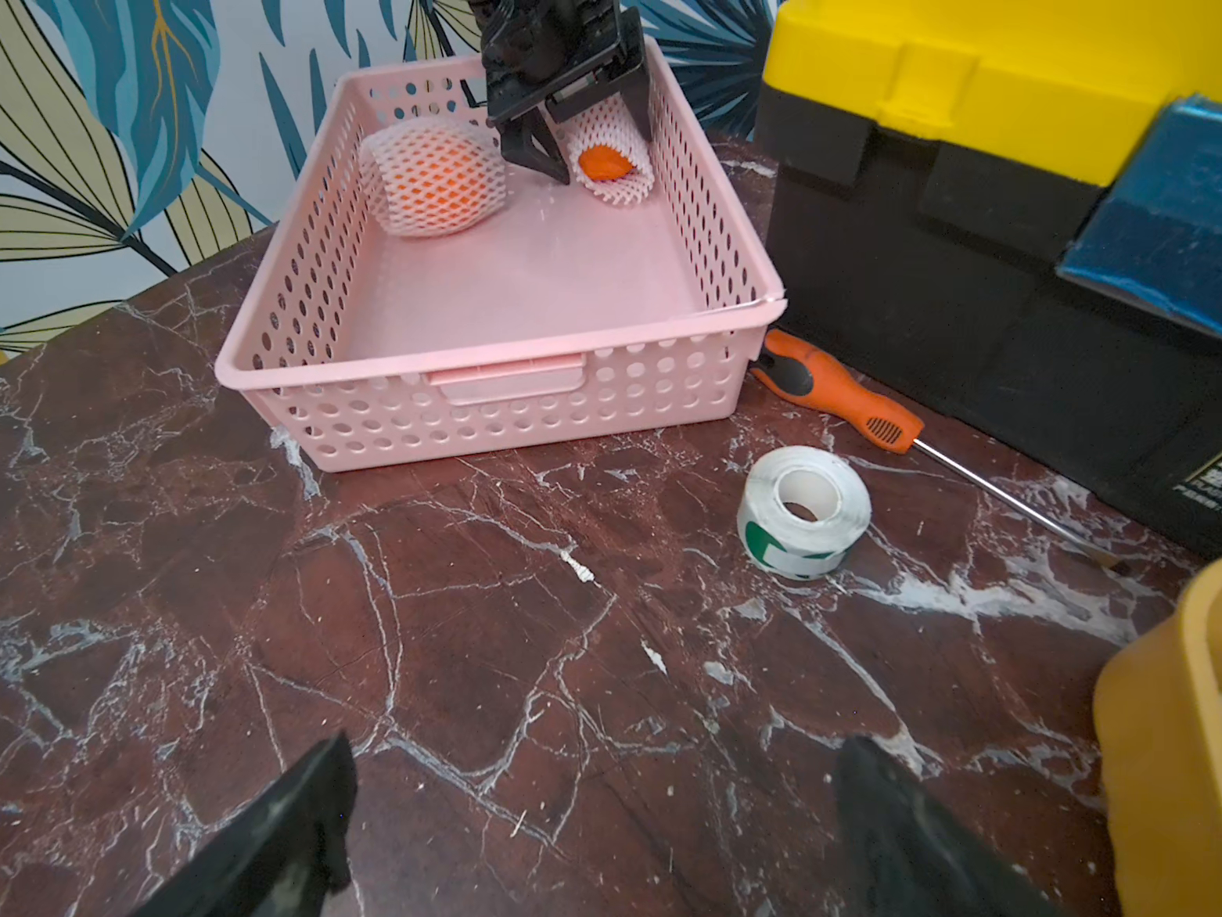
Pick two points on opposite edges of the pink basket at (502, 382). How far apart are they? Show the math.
Actual size: about 25.2 cm
Edges: (252, 284), (746, 216)
Size in pixels = sqrt((746 - 252)^2 + (284 - 216)^2) = 499 px
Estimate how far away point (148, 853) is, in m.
0.202
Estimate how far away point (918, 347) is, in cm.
27.6
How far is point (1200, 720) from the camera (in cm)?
14.7
